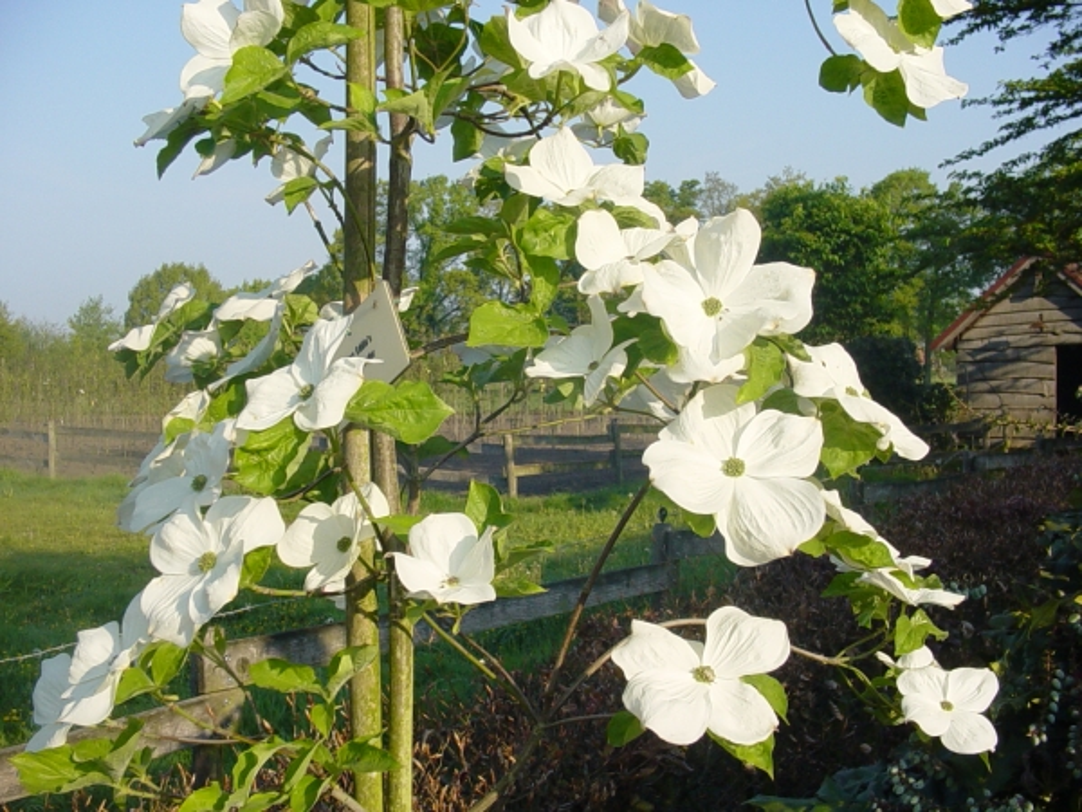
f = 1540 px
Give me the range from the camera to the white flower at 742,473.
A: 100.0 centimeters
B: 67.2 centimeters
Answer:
A
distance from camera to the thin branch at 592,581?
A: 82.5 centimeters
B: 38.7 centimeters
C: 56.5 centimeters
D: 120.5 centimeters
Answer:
D
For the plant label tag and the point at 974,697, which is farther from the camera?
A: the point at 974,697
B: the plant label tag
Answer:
A
